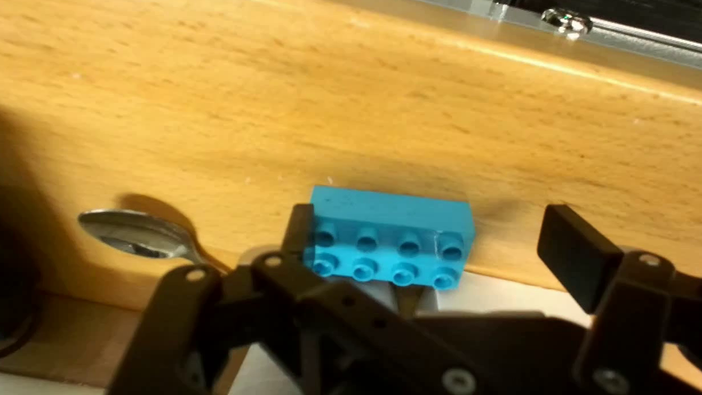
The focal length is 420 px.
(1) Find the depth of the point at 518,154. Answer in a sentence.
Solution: Seen from the camera, the point at 518,154 lies at a depth of 15.2 centimeters.
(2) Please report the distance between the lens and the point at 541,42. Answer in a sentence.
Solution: The camera is separated from the point at 541,42 by 14.7 centimeters.
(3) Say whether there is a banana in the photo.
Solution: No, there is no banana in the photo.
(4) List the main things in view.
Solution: Blue toy brick, metal spoon, wooden surface, black gripper
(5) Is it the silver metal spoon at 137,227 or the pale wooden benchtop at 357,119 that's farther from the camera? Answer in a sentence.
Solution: Comparing how far the silver metal spoon at 137,227 and the pale wooden benchtop at 357,119 are from the camera, the farther is the silver metal spoon.
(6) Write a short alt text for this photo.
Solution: A black gripper reaches over a wooden surface with a blue toy brick and a metal spoon.
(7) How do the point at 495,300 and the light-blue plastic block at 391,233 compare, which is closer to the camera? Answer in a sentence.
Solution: Looking at the point at 495,300 and the light-blue plastic block at 391,233, the camera sits closer to the light-blue plastic block at 391,233.
